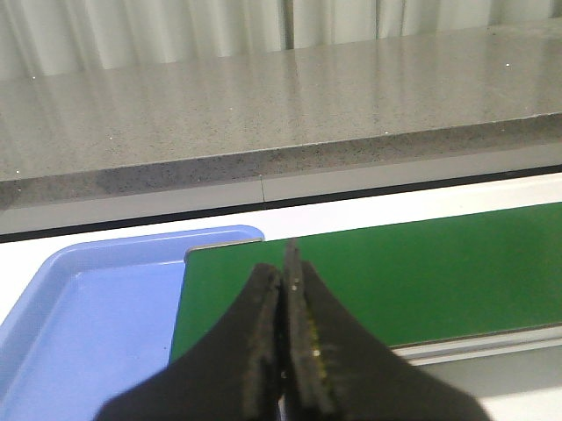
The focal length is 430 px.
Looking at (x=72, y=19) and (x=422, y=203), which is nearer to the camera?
(x=422, y=203)

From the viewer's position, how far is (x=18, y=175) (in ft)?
1.910

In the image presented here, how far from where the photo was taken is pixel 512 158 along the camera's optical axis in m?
0.619

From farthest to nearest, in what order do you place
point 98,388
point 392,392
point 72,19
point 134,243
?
point 72,19 → point 134,243 → point 98,388 → point 392,392

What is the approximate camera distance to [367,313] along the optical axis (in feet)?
1.122

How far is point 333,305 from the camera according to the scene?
0.090m

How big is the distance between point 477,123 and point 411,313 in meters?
0.363

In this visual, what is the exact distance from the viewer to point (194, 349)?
75mm

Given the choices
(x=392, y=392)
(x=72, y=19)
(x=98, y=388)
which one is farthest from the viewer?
(x=72, y=19)

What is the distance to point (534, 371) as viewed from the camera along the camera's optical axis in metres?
0.362

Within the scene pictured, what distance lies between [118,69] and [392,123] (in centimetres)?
79.9

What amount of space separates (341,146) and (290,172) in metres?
0.080

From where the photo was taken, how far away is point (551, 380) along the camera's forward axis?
355 mm

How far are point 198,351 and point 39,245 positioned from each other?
0.613 m

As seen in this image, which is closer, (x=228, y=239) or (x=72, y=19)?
(x=228, y=239)

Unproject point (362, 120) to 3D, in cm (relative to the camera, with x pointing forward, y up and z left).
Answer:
(65.2, 10.7, -12.2)

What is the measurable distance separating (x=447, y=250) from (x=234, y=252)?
0.203m

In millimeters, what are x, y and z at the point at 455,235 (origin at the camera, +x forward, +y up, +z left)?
(416, -43, -167)

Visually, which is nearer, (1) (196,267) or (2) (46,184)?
(1) (196,267)

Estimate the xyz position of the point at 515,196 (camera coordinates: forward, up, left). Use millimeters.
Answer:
(591, -8, -319)

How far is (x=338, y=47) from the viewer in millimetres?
1139

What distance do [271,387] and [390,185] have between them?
57.4cm

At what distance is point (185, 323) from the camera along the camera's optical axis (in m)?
0.354
